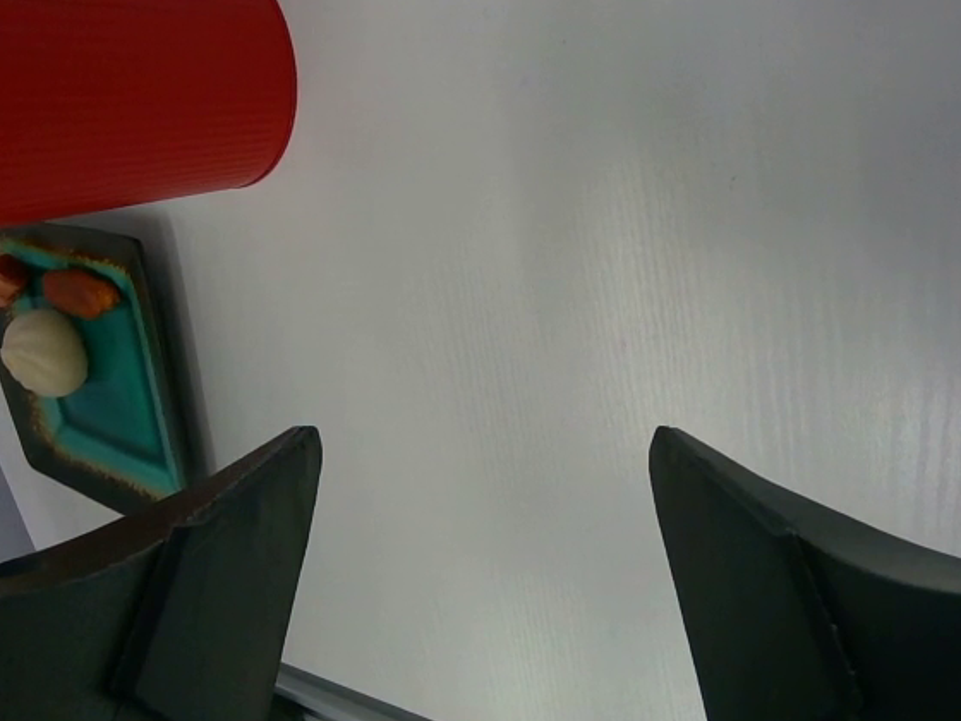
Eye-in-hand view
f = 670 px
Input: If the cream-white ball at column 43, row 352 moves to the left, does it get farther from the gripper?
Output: yes
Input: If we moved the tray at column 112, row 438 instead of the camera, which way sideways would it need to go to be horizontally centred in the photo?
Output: right
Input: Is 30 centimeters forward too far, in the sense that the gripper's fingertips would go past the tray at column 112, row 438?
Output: yes
